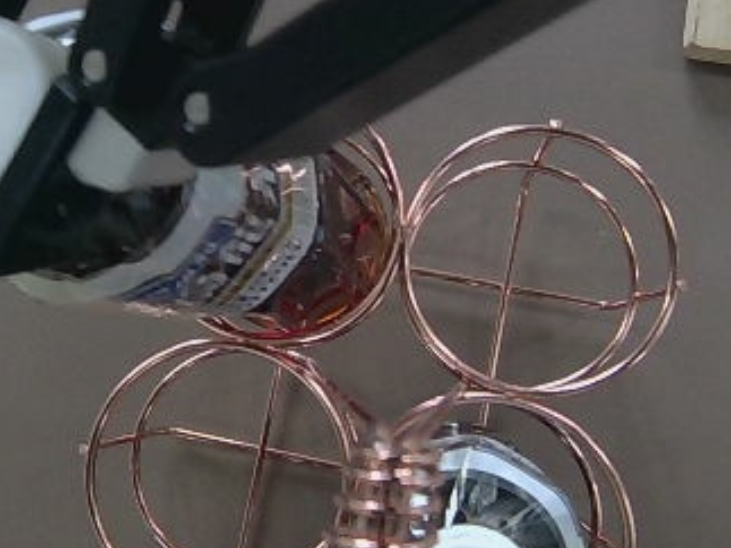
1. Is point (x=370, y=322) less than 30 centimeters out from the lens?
No
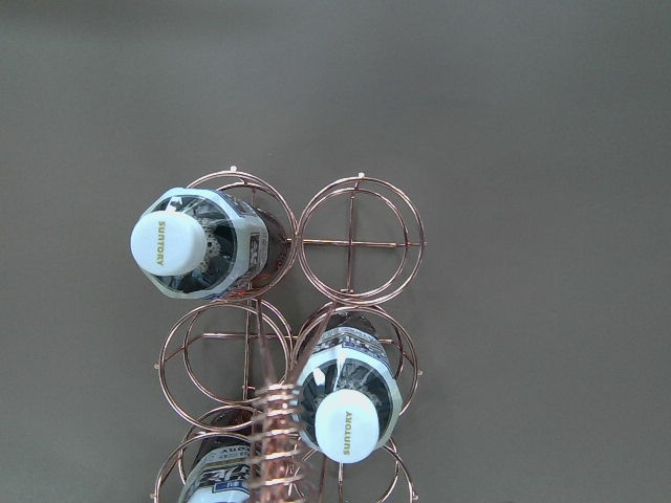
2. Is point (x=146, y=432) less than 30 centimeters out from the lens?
No
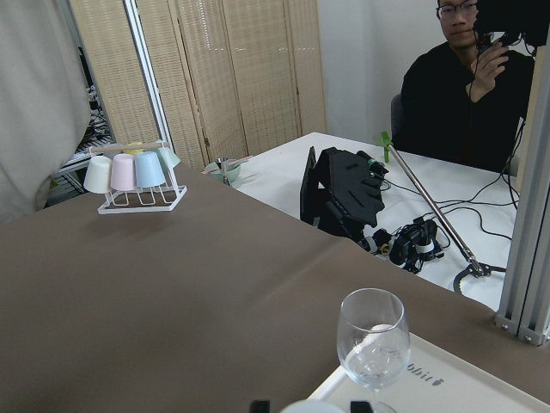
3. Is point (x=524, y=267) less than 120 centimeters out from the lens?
Yes
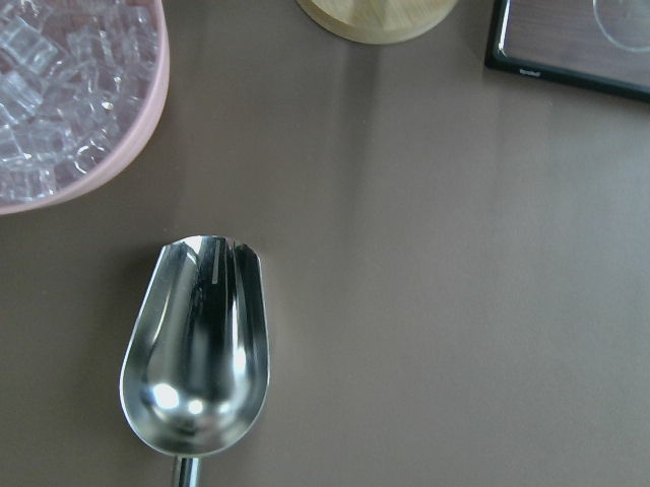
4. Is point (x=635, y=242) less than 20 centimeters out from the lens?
No
